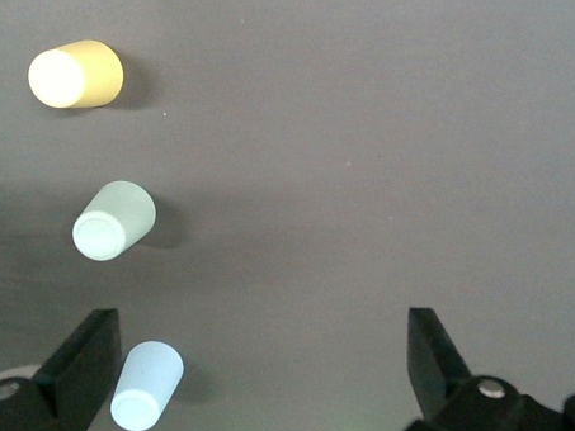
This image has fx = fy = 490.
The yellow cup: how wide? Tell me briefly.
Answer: Maybe 0.101 m.
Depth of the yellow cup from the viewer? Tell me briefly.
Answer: Roughly 0.479 m from the viewpoint.
